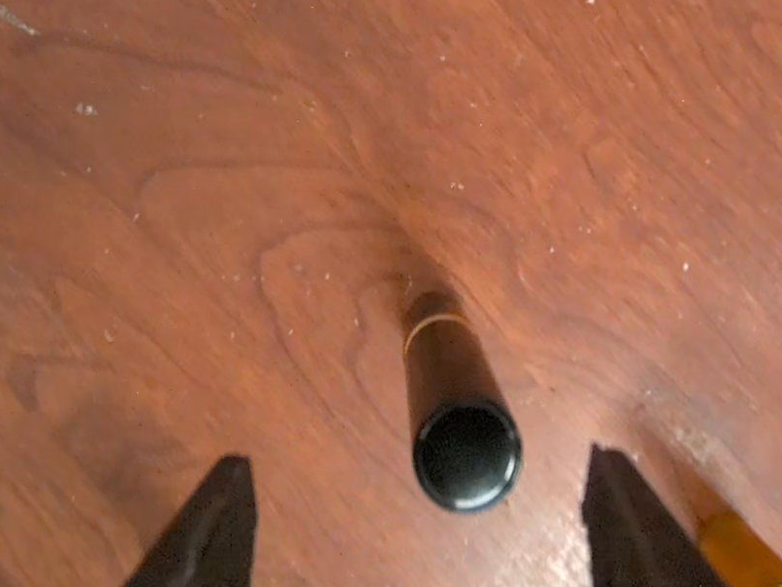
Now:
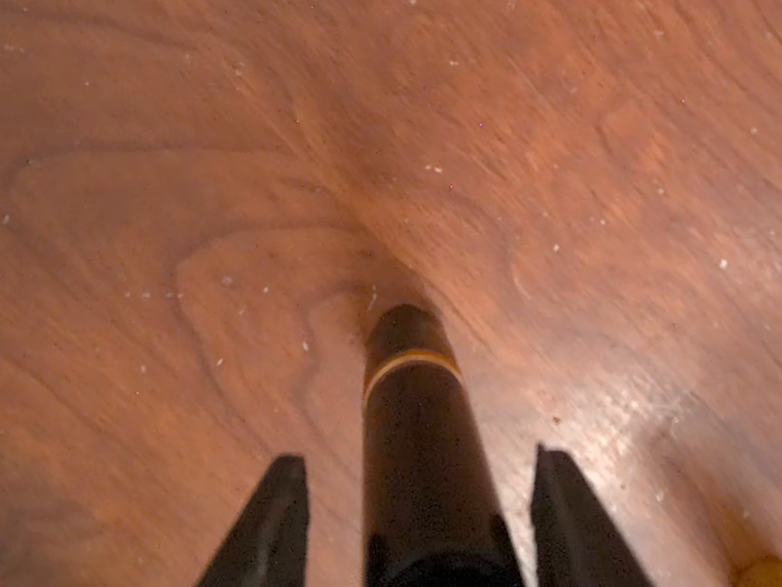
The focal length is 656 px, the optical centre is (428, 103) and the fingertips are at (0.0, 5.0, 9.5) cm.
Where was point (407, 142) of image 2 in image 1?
[437, 165]
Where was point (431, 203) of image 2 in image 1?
[455, 212]
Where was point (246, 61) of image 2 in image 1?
[318, 101]
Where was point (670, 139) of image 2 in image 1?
[641, 167]
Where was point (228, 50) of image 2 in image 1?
[304, 92]
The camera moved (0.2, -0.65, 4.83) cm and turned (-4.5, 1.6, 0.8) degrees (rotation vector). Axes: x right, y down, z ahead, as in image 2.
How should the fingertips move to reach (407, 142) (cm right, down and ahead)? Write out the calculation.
Same point in image 1: (437, 165)
Lens distortion: small
Corrected for the turn = (437, 165) rotated by (4.5, -1.6, -0.8) degrees = (419, 113)
Parallax in y = 113 - 142 = -29 px
Pixels from centre = 113 - 103 = 10 px
Depth = (focal length * move down - pixels from centre * move ahead) / parallax = (656 * (-0.65) - 10 * 4.83) / (-29) = (-426.4 - 48.3) / (-29) = -474.7 / (-29) = 16.4 cm
Right of the camera = (x - centre x) * depth / focal length = (407 - 428) * 16.4 / 656 = -0.5 cm
Down from the camera = (y - centre y) * depth / focal length = (142 - 103) * 16.4 / 656 = 1.0 cm
From the fingertips = (right, down, depth) - fingertips = (-0.5, 1.0, 16.4) - (0.0, 5.0, 9.5) = (-0.5, -4.0, 6.9) cm
Is that point where the fingertips would close? no
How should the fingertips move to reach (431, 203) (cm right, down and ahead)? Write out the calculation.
Same point in image 1: (455, 212)
Lens distortion: small
Corrected for the turn = (455, 212) rotated by (4.5, -1.6, -0.8) degrees = (438, 159)
Parallax in y = 159 - 203 = -44 px
Pixels from centre = 159 - 103 = 56 px
Depth = (focal length * move down - pixels from centre * move ahead) / parallax = (656 * (-0.65) - 56 * 4.83) / (-44) = (-426.4 - 270.48) / (-44) = -696.88 / (-44) = 15.8 cm
Right of the camera: about 0.1 cm
Down from the camera: about 2.2 cm
From the fingertips = (right, down, depth) - fingertips = (0.1, 2.2, 15.8) - (0.0, 5.0, 9.5) = (0.1, -2.8, 6.3) cm
Is that point where the fingertips would close? no
